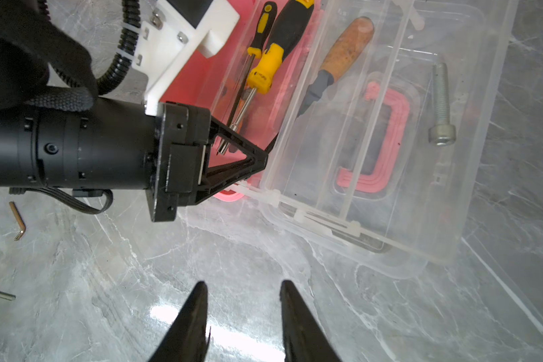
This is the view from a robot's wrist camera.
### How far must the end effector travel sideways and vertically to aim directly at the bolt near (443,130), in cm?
Right: 14.6cm; up: 3.7cm

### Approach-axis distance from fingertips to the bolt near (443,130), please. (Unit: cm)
Around 9.1cm

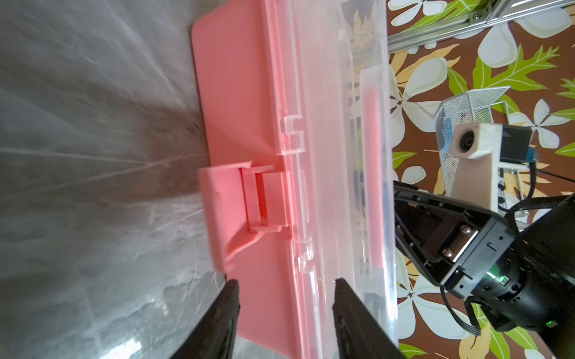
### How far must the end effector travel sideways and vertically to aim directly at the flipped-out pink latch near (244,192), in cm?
Left: 2.4cm; up: 2.4cm

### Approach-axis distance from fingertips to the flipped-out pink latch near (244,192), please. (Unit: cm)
Around 4.6cm

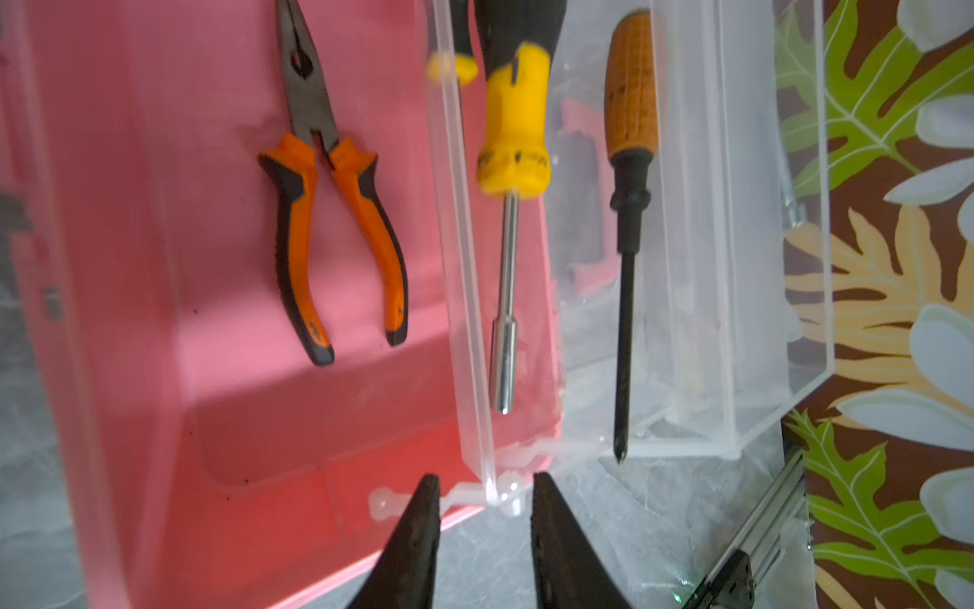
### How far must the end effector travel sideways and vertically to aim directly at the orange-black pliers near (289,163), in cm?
Left: 8.1cm; up: 7.1cm

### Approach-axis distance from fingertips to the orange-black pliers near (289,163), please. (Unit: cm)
Around 9.3cm

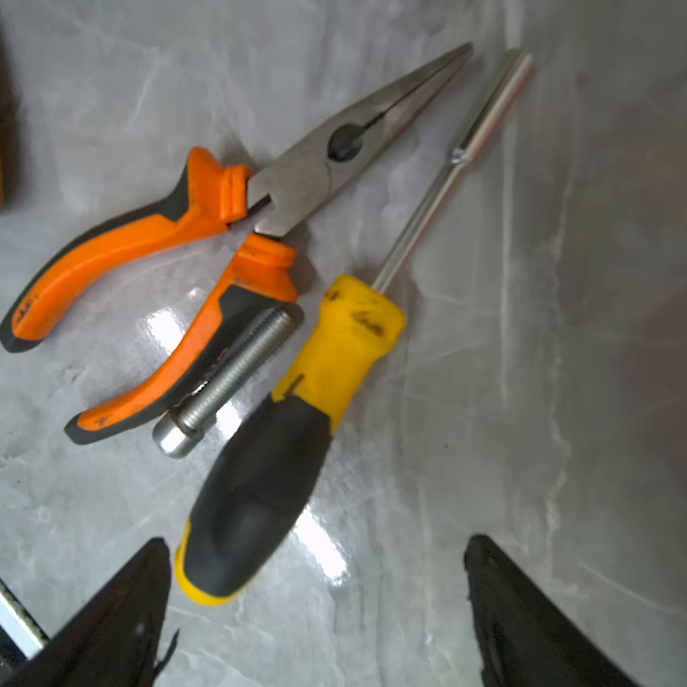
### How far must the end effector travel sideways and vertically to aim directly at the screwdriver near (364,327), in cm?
Right: 1.5cm; up: 4.2cm

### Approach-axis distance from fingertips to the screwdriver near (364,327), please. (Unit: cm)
Around 3.7cm

